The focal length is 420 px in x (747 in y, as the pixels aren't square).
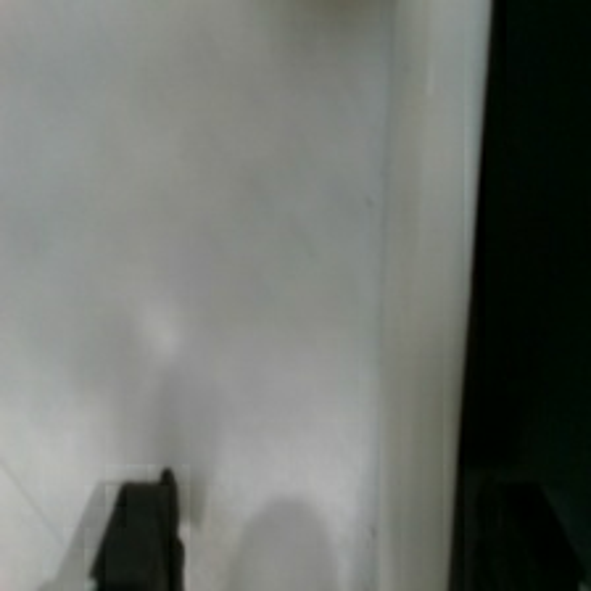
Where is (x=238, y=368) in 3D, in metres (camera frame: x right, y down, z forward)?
(-0.013, 0.009, 0.086)

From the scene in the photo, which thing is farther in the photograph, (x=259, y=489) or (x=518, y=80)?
(x=259, y=489)

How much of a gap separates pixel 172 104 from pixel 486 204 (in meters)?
0.057

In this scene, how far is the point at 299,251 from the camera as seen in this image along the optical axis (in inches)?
3.23

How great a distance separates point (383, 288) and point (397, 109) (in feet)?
0.059

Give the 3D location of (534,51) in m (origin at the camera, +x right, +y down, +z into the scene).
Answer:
(0.037, -0.022, 0.067)

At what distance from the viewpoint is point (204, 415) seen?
3.47 inches

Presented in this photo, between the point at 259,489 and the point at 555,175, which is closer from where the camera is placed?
the point at 555,175

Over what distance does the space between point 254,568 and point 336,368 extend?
1.29 inches

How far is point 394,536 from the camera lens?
3.24 inches

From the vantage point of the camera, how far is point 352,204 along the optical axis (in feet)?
0.264

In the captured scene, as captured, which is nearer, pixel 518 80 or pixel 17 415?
pixel 518 80

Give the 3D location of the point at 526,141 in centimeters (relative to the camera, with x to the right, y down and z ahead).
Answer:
(3.7, -1.4, 6.9)

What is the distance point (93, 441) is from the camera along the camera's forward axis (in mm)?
89

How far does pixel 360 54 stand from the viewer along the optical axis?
7.6 cm

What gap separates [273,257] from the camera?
0.270 feet

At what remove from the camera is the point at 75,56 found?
76 millimetres

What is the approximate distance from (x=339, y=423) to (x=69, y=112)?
6.2 cm

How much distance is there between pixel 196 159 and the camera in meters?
0.079

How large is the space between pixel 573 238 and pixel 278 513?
65 mm
